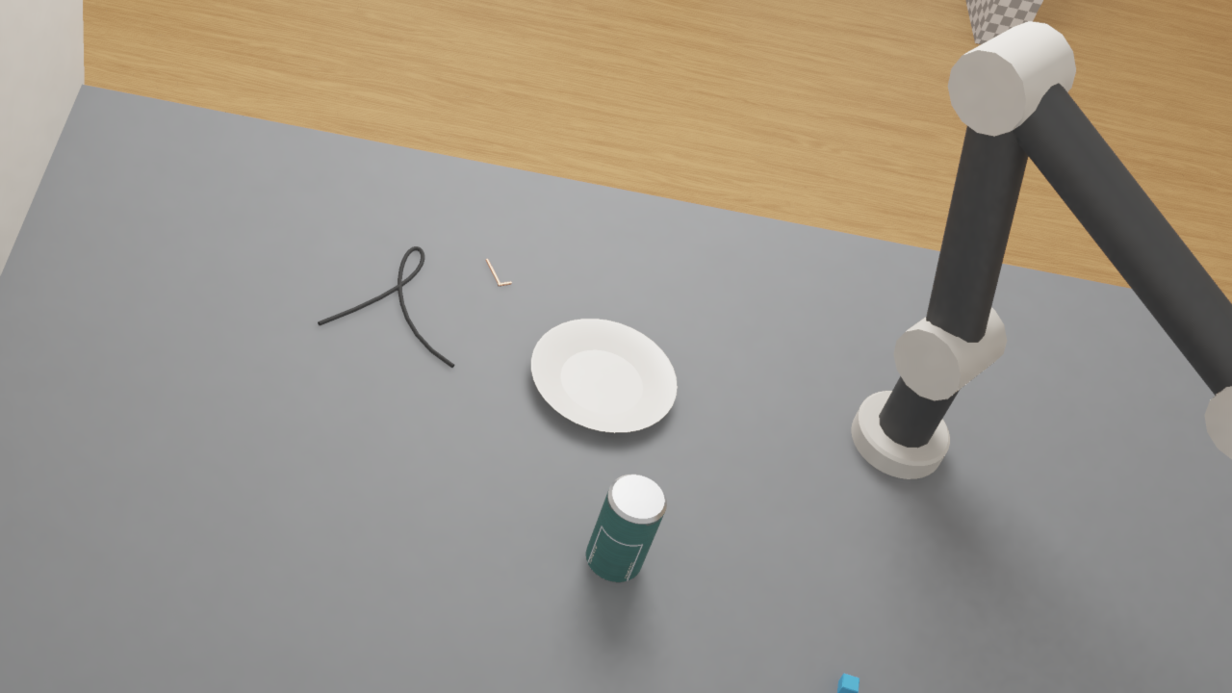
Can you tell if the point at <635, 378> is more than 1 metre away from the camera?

Yes.

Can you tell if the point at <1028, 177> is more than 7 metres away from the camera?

No.

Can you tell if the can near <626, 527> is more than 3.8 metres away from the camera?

No.

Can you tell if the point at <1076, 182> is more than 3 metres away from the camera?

No.

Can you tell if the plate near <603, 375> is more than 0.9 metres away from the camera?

Yes.

